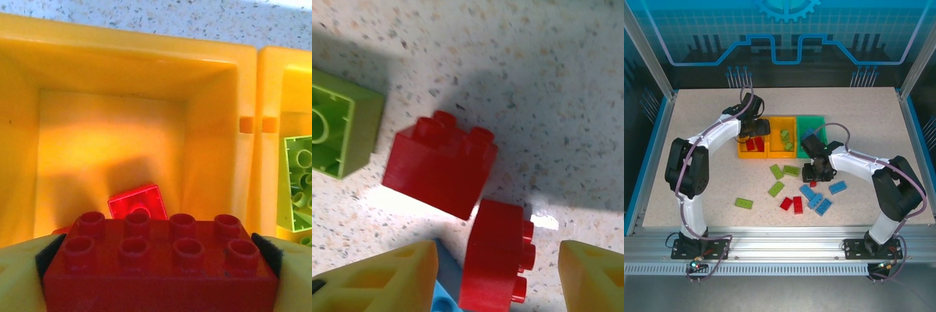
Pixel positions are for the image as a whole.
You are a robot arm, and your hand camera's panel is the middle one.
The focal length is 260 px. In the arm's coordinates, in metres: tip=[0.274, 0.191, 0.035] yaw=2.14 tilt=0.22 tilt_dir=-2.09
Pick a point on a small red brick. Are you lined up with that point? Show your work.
Small red brick: pixel (492, 276)
Going straight down, the gripper lands at: (497, 252)
Error right in the picture: about 0.000 m
Error up in the picture: about -0.002 m
Picture right, in the arm's axes = (cos(yaw), sin(yaw)) = (cos(2.14), sin(2.14)) = (-0.539, 0.842)
Picture up, in the arm's axes = (-sin(yaw), cos(yaw)) = (-0.842, -0.539)
Move = error right * picture right + error up * picture up = 0.000 * (-0.539, 0.842) + (-0.002) * (-0.842, -0.539) = (0.002, 0.001) m
Target = tip + move = (0.274, 0.191) + (0.002, 0.001) = (0.276, 0.192) m
Distance to move = sqrt(0.002^2 + 0.001^2) = 0.002 m
Lined up (within 0.02 m)? 0.002 < 0.02, so yes
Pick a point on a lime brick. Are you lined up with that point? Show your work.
Lime brick: pixel (324, 119)
Going straight down, the gripper lands at: (497, 252)
Error right in the picture: about -0.061 m
Error up in the picture: about 0.048 m
Picture right, in the arm's axes = (cos(yaw), sin(yaw)) = (cos(2.14), sin(2.14)) = (-0.539, 0.842)
Picture up, in the arm's axes = (-sin(yaw), cos(yaw)) = (-0.842, -0.539)
Move = error right * picture right + error up * picture up = -0.061 * (-0.539, 0.842) + 0.048 * (-0.842, -0.539) = (-0.008, -0.077) m
Target = tip + move = (0.274, 0.191) + (-0.008, -0.077) = (0.266, 0.114) m
Distance to move = sqrt((-0.008)^2 + (-0.077)^2) = 0.077 m
Lined up (within 0.02 m)? 0.077 >= 0.02, so no
